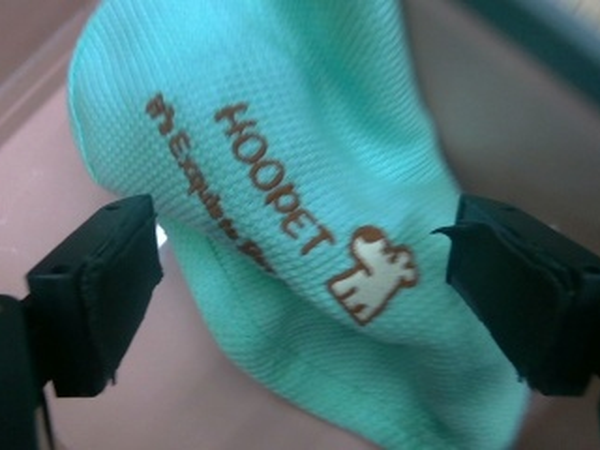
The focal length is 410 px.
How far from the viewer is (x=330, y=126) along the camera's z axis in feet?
0.390

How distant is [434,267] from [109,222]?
0.263 ft

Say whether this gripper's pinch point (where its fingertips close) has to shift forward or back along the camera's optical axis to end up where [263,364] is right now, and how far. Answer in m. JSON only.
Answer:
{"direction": "forward", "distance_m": 0.025}

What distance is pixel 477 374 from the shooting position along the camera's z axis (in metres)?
0.110

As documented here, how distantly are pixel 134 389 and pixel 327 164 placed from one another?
118 mm

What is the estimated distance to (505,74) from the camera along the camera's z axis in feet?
0.313

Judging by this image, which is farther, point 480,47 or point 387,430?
point 387,430

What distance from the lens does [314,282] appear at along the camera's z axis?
10.8 cm

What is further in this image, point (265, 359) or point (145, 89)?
point (265, 359)

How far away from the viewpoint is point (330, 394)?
144mm

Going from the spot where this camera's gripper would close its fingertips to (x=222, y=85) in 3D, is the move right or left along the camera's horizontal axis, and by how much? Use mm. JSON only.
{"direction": "left", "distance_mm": 23}

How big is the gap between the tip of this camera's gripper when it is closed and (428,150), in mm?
47

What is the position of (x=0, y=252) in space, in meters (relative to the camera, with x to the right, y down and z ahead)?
(-0.129, 0.012, 0.166)

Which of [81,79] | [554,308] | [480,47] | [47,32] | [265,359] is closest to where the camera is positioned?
[554,308]

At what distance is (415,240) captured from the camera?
109mm

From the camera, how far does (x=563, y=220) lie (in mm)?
105

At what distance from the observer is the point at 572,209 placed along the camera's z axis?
0.109 meters

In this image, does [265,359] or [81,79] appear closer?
[81,79]

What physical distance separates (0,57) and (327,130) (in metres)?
0.151

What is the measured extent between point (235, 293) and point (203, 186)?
1.65 inches

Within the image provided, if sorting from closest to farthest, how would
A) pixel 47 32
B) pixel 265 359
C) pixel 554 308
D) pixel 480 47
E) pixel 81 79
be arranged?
1. pixel 554 308
2. pixel 480 47
3. pixel 81 79
4. pixel 265 359
5. pixel 47 32

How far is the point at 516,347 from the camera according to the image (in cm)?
8.0

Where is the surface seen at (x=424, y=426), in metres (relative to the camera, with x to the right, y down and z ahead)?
(0.040, 0.066, 0.134)

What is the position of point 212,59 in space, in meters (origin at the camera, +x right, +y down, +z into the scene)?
(-0.023, -0.043, 0.104)

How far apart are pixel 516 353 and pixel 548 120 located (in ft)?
0.177

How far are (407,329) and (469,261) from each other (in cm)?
2.6

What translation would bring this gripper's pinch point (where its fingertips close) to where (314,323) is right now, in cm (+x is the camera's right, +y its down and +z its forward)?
(0.1, 3.1, 2.5)
